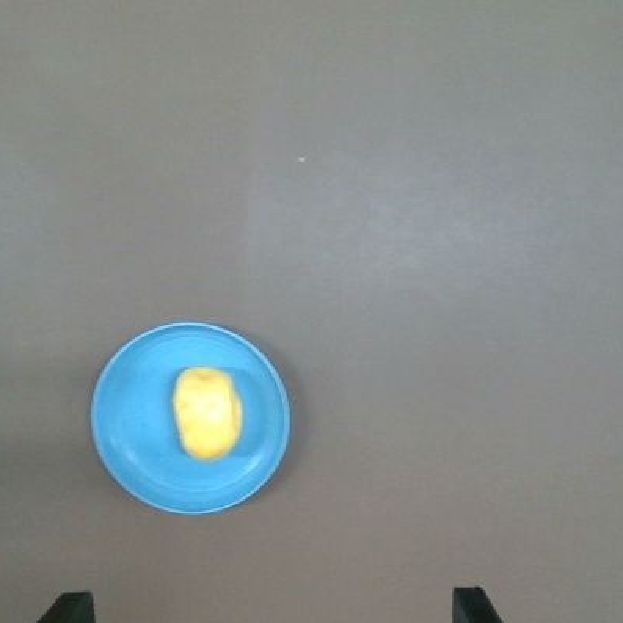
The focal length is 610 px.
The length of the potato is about 9 centimetres.
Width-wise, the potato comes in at 6 centimetres.
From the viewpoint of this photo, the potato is 59 centimetres away.
